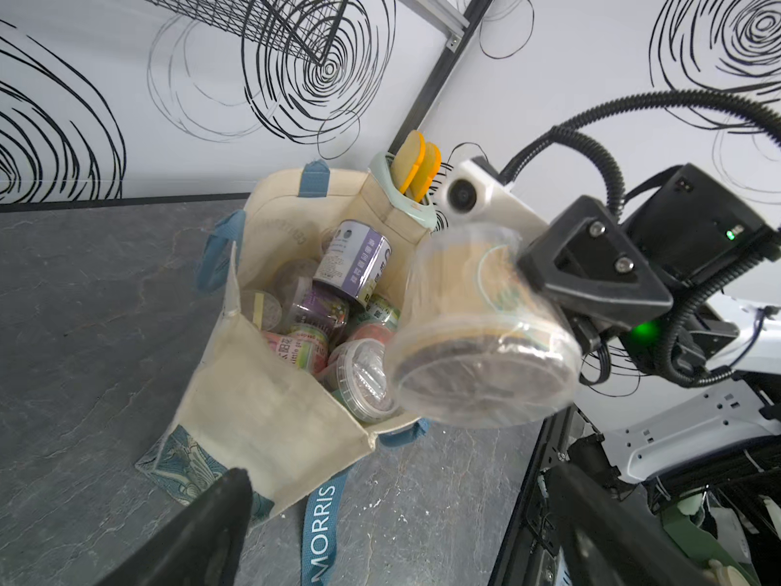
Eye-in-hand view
(1) Width across the purple-labelled can at (354, 261), please. Roughly is fine.
Solution: Roughly 7 centimetres
(2) How far does the camera sit from the purple-labelled can at (354, 261)? Roughly is fine.
Solution: Roughly 38 centimetres
